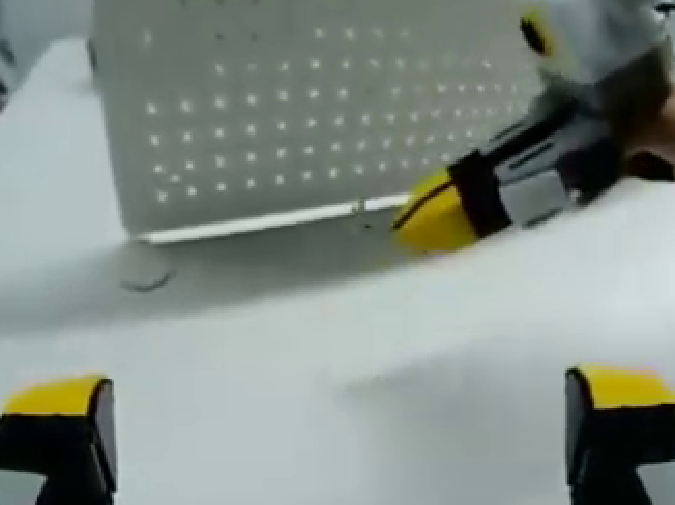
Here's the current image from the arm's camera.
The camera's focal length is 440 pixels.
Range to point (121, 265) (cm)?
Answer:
Approx. 34.3 cm
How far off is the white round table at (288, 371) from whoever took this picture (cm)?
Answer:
Approx. 29.2 cm
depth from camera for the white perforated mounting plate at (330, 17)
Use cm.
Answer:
Approx. 29.8 cm
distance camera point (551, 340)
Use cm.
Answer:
Approx. 32.8 cm
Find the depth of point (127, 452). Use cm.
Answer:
Approx. 22.7 cm
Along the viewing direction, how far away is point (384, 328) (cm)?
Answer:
Approx. 33.1 cm
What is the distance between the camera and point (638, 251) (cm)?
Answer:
Approx. 42.8 cm
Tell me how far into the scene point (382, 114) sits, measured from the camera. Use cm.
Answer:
Approx. 37.7 cm
